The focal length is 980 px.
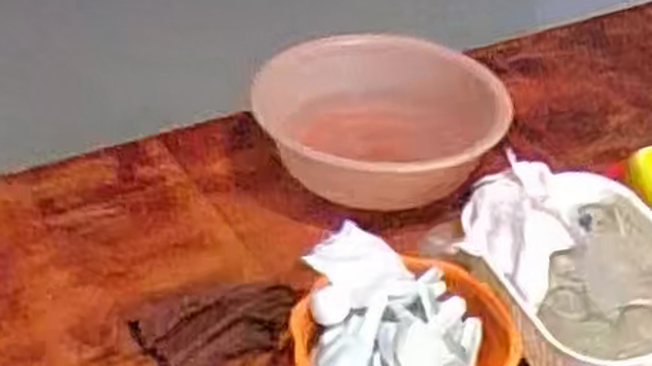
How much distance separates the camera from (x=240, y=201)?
124.8 centimetres

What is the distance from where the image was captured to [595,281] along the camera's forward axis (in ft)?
3.303

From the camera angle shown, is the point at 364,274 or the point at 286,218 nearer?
the point at 364,274

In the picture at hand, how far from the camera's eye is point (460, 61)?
135.0 centimetres

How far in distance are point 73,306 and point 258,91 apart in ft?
1.441

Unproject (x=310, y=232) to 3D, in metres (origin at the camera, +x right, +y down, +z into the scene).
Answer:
(-0.017, 0.059, 1.178)

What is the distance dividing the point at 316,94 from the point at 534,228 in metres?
0.475

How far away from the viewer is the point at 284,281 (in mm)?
1090

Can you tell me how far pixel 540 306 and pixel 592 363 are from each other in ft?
0.314

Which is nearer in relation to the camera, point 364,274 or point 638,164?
point 364,274

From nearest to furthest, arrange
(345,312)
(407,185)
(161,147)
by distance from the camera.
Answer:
1. (345,312)
2. (407,185)
3. (161,147)

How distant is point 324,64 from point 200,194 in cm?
26.1

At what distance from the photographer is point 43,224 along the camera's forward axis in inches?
47.81

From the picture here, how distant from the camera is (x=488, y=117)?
1332 mm

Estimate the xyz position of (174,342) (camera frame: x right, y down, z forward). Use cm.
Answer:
(-15.2, 16.3, 102.9)

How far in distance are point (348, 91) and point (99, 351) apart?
1.815 feet

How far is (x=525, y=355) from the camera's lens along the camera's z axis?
0.943 metres

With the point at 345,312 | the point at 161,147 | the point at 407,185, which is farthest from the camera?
the point at 161,147

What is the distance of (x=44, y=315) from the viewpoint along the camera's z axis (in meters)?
1.077

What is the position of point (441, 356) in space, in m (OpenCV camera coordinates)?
(0.113, 0.169, 0.949)

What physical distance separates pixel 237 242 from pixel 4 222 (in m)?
0.274

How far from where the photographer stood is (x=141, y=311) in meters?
1.057

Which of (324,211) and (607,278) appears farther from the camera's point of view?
(324,211)
